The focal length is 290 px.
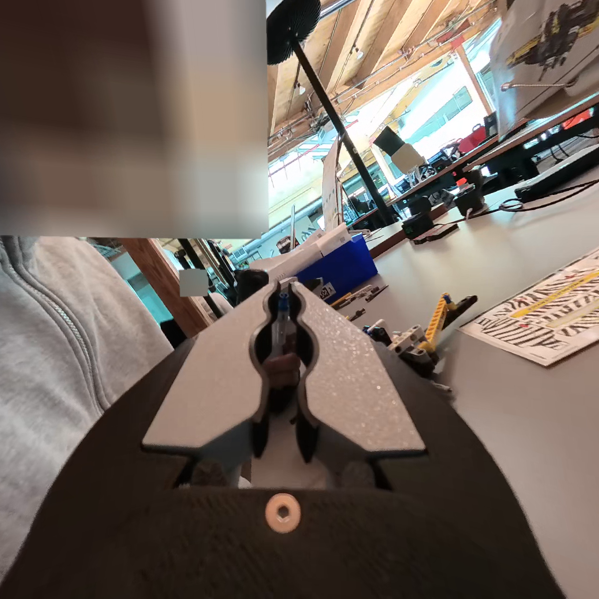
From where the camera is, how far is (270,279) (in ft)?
2.28

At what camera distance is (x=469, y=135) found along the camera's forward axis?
4.99m

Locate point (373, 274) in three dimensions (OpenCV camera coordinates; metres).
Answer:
(0.170, -0.058, 0.715)

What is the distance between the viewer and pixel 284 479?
225 mm

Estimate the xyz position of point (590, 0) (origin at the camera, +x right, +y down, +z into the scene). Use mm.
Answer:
(269, -278, 302)

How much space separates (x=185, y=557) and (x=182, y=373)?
0.04 m

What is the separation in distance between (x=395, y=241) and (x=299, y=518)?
3.254 feet

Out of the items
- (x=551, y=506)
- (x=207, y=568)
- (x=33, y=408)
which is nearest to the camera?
(x=207, y=568)

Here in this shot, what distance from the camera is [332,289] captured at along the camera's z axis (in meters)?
0.71

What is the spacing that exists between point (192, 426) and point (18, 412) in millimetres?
185

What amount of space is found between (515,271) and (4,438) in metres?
0.45

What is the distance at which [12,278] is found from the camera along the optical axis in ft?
0.67

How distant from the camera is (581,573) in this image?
0.10 m

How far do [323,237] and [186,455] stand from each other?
2.184 feet

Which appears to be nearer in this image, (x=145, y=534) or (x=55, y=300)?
(x=145, y=534)

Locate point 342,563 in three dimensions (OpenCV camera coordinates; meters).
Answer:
(0.006, 0.040, 0.043)

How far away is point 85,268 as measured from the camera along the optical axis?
0.29 metres

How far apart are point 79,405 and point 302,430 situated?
22.0cm

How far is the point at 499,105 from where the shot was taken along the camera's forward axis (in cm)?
43.2

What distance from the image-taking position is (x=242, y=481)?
240 mm

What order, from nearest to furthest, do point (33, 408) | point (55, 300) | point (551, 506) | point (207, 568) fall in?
point (207, 568) < point (551, 506) < point (33, 408) < point (55, 300)

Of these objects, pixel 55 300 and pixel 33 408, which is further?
pixel 55 300

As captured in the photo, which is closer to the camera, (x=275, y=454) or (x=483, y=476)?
(x=483, y=476)
